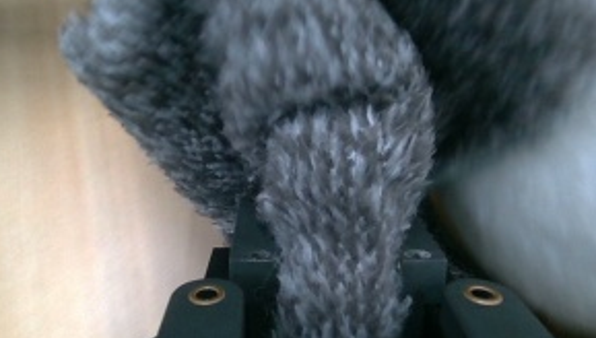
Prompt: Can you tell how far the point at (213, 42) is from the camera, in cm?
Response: 8.3 cm

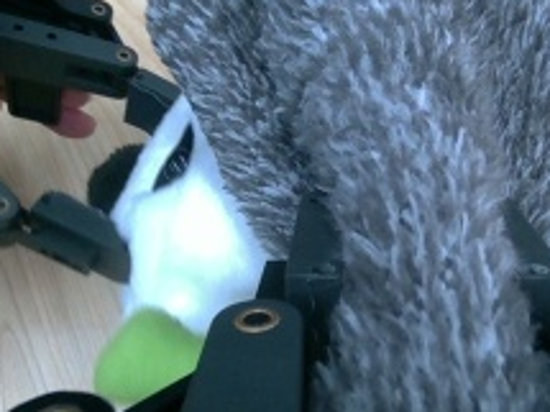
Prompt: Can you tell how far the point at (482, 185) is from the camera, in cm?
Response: 8.2 cm

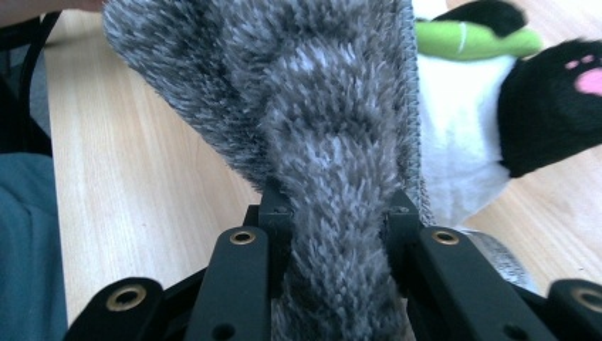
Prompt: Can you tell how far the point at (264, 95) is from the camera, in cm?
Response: 8.9 cm

